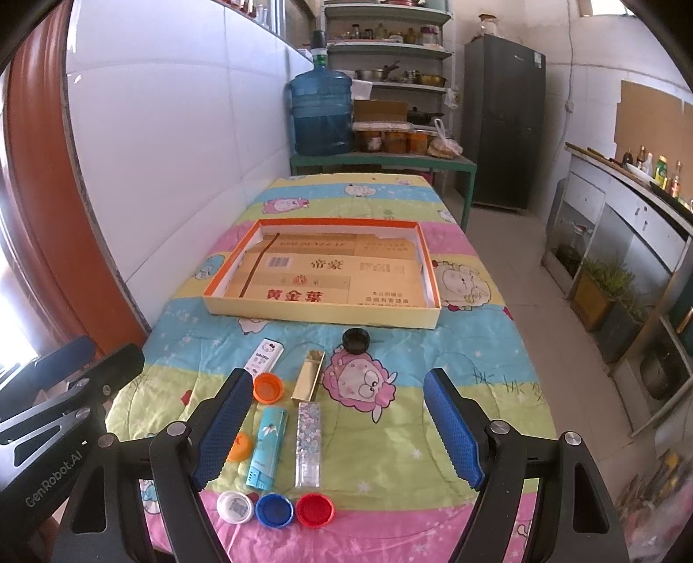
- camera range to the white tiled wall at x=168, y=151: 342 millimeters.
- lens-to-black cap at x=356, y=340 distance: 295 millimeters.
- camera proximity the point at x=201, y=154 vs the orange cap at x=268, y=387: The orange cap at x=268, y=387.
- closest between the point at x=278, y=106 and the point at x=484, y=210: The point at x=278, y=106.
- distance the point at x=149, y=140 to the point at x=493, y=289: 572 millimeters.
